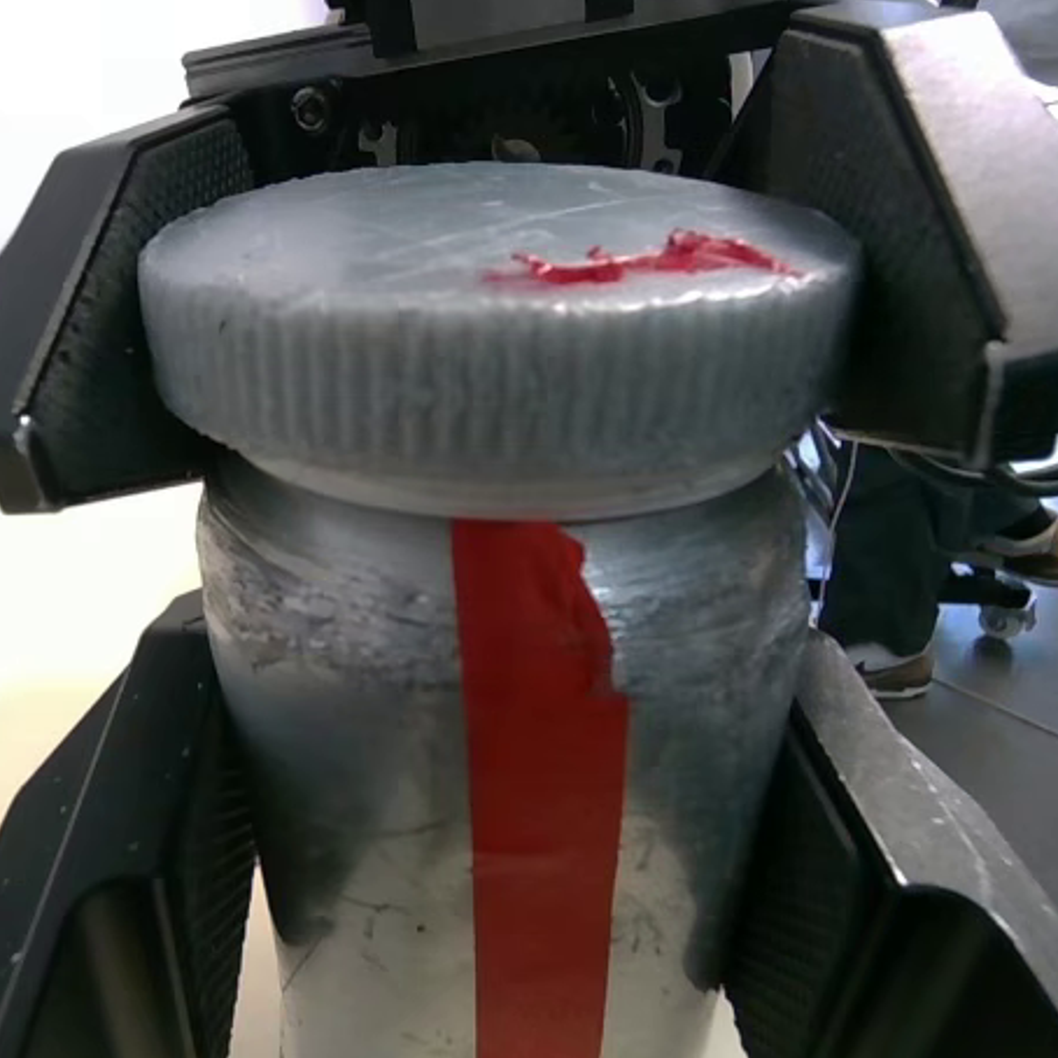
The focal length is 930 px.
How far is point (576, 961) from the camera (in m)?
0.07
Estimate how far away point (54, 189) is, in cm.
6.6
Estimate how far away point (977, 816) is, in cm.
6.2
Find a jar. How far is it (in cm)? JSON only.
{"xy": [506, 777], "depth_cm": 6.0}
